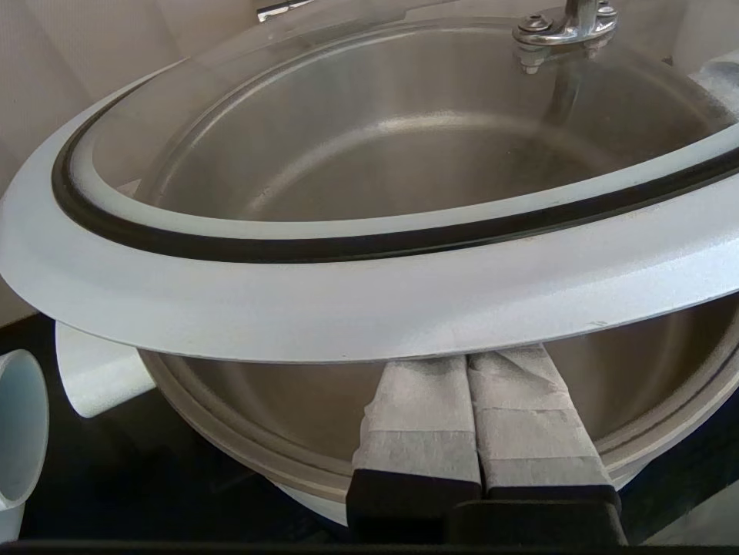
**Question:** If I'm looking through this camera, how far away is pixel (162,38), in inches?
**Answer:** Close to 15.2 in.

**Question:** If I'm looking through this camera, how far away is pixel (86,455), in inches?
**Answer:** Close to 12.2 in.

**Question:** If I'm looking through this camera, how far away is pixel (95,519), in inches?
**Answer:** Close to 11.3 in.

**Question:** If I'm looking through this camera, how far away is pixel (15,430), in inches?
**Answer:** Close to 10.3 in.

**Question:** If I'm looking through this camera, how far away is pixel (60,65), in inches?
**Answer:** Close to 14.8 in.

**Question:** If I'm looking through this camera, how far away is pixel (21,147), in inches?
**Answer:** Close to 16.0 in.

